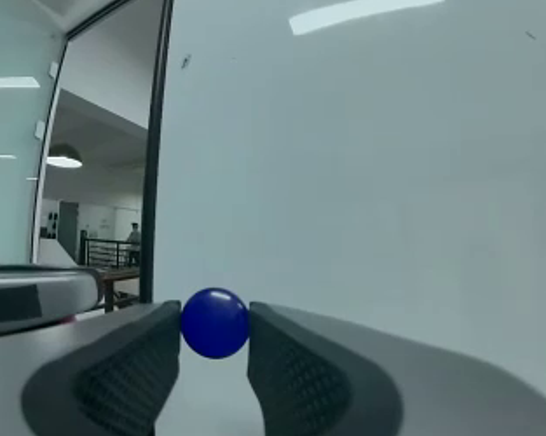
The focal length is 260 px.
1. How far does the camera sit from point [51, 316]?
Approx. 4 inches
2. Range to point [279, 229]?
Approx. 10 inches
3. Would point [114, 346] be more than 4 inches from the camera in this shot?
No
